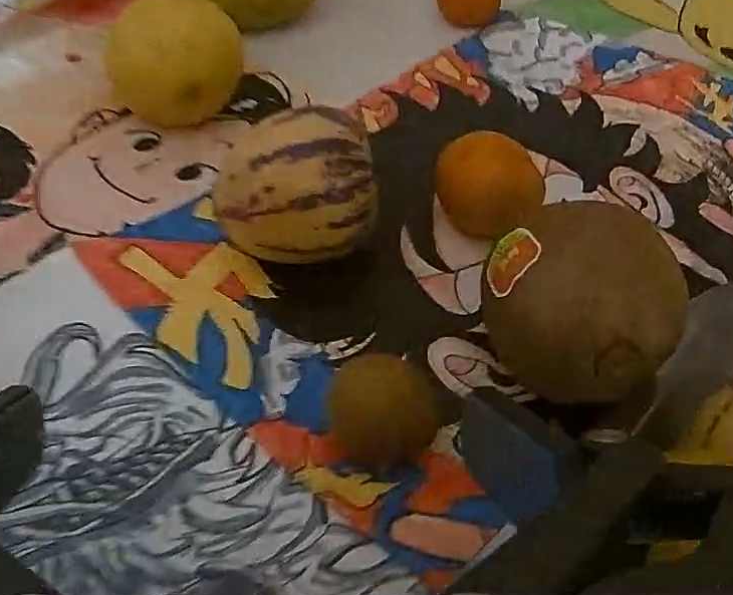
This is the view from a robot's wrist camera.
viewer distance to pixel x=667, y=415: 0.199 meters
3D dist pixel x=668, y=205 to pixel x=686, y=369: 0.091 meters
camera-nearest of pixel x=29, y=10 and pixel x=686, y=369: pixel x=686, y=369
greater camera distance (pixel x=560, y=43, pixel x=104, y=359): pixel x=560, y=43
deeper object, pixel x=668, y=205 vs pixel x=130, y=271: pixel x=668, y=205
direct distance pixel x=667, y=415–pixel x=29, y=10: 0.298 meters
